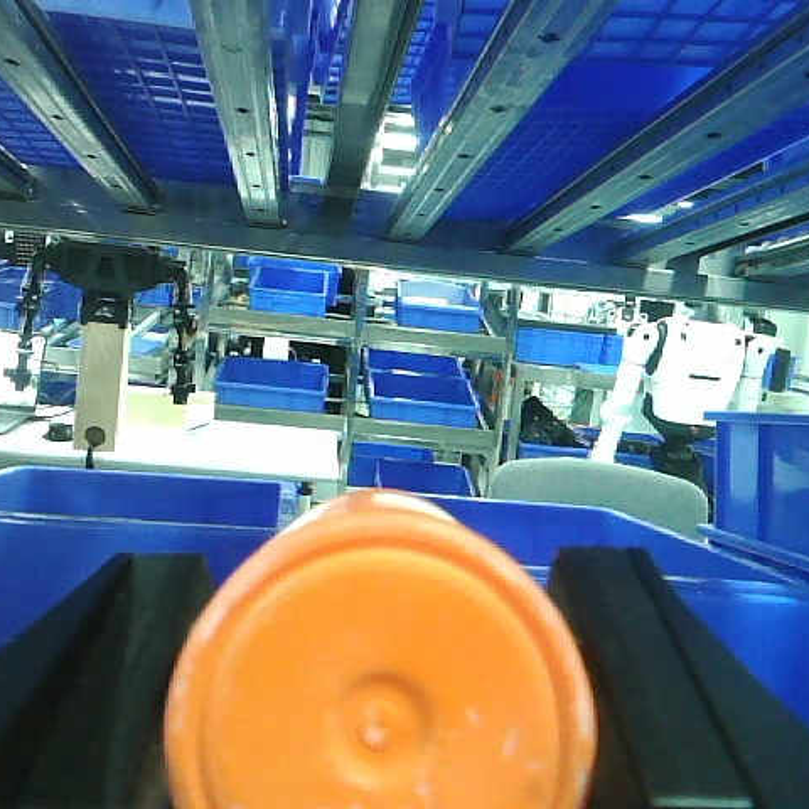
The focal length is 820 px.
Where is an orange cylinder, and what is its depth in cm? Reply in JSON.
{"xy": [381, 691], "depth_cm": 8.9}
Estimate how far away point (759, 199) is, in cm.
71.4
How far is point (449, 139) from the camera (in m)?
0.585
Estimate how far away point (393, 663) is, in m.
0.090
